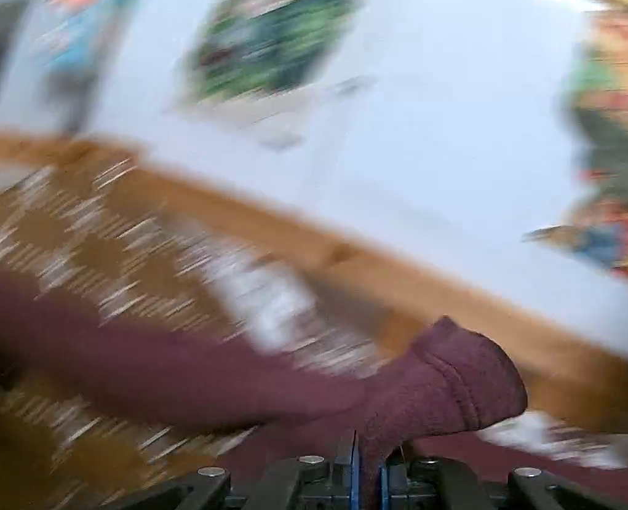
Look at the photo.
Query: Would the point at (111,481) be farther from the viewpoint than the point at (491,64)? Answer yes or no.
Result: no
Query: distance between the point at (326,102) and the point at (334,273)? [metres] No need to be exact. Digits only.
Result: 0.26
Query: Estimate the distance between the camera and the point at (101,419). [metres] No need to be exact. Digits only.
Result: 0.31
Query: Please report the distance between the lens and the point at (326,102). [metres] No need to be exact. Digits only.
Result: 0.66
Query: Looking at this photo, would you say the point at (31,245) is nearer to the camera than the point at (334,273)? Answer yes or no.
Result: yes
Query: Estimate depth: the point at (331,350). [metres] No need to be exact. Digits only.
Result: 0.50
